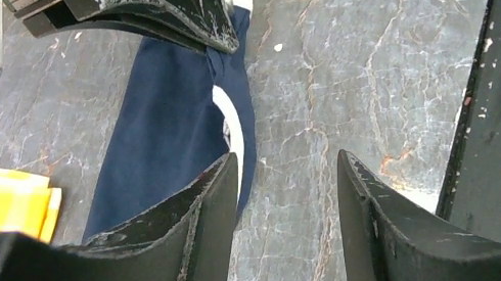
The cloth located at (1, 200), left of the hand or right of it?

Left.

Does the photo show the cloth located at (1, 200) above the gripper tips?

No.

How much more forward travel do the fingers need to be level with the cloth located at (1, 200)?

6.7 cm.

